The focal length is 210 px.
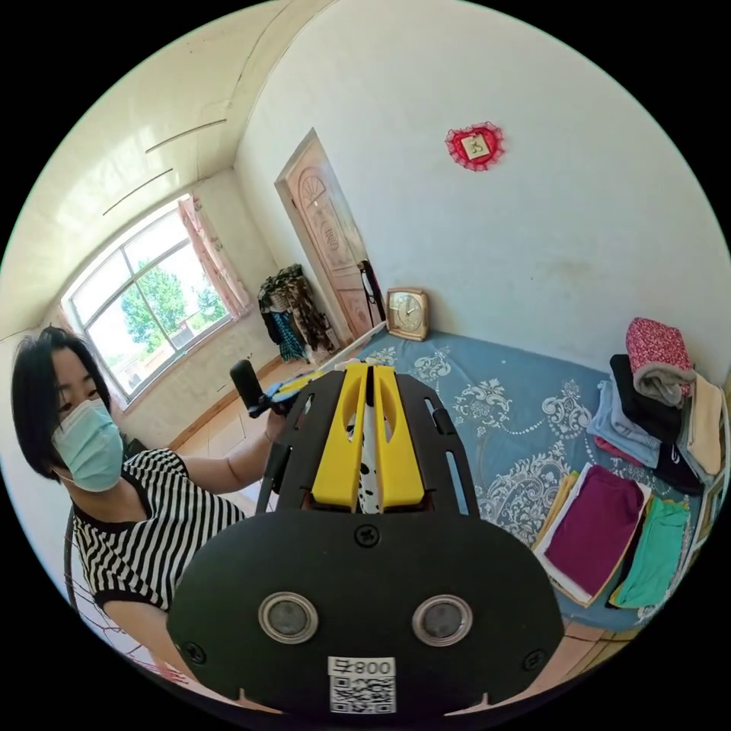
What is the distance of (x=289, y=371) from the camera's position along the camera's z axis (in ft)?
10.427

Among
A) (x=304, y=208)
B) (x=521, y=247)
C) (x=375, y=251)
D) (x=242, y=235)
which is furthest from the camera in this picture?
(x=242, y=235)

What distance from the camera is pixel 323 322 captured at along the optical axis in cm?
289.0

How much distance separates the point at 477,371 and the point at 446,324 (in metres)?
0.485

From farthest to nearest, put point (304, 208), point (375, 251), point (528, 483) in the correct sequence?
point (304, 208) > point (375, 251) > point (528, 483)

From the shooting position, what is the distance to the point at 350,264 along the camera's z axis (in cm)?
194.5

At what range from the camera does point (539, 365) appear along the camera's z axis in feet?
3.057

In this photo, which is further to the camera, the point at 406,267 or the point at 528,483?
the point at 406,267

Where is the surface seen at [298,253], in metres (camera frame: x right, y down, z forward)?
(-0.902, -1.509, 2.432)

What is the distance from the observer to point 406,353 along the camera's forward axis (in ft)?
4.842

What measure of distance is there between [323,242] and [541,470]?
257.4cm

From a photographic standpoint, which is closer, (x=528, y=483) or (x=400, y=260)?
(x=528, y=483)

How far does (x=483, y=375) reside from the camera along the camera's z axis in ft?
3.463

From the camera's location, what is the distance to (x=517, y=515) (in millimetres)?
499

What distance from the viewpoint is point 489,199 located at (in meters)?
0.714

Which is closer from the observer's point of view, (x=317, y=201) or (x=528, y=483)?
(x=528, y=483)

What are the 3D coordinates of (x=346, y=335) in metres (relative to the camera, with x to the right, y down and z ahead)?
(-0.291, -0.490, 2.907)

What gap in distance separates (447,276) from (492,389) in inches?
28.78

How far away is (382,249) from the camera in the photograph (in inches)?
56.97

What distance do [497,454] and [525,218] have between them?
3.393 feet

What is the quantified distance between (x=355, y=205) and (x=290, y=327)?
188.1 cm

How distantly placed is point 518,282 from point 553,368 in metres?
0.489

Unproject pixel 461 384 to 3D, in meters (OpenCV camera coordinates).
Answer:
(0.500, 0.074, 1.069)
